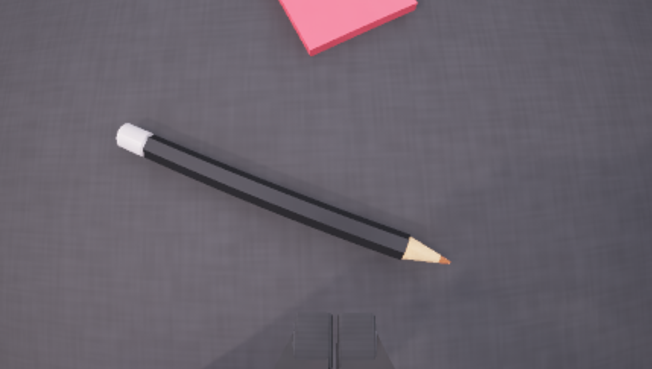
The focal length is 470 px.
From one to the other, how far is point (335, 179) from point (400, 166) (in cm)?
2.6

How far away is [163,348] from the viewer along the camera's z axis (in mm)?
170

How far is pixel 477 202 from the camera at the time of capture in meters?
0.178

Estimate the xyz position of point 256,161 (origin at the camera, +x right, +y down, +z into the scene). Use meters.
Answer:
(-0.028, -0.009, 0.183)

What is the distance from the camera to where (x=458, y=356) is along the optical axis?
0.549 ft

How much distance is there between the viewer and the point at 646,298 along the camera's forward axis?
168 mm

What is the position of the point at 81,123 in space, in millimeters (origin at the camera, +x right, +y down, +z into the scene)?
(-109, -24, 187)

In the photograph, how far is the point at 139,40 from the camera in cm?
19.4

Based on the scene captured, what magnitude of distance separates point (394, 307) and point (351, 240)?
0.031 m

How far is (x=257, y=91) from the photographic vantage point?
18.8 cm

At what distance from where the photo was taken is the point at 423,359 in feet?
0.550

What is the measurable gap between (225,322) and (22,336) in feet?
0.316

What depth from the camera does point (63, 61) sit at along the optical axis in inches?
7.61

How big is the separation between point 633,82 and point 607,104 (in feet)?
0.071
